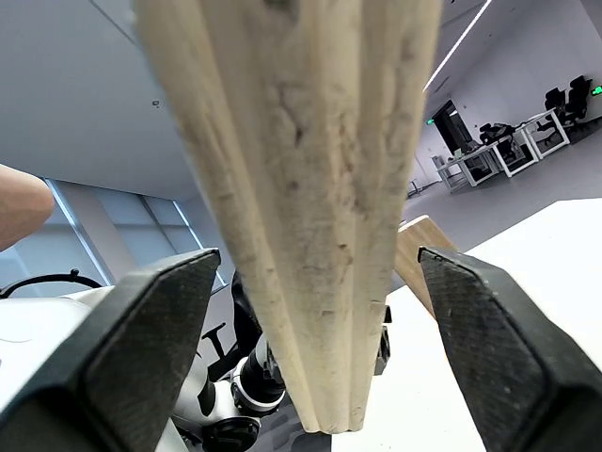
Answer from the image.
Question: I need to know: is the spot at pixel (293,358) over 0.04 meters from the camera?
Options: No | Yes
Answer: Yes

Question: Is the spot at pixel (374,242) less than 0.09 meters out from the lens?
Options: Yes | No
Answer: Yes

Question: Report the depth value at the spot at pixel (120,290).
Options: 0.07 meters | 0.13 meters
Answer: 0.07 meters

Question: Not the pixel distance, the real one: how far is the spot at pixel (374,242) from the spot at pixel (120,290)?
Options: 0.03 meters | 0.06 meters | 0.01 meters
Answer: 0.06 meters

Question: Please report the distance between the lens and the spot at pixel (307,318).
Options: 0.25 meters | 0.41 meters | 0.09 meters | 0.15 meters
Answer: 0.09 meters

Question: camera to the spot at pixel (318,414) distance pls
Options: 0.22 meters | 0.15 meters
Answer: 0.15 meters

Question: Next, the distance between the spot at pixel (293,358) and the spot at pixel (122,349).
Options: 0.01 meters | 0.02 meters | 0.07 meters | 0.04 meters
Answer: 0.07 meters

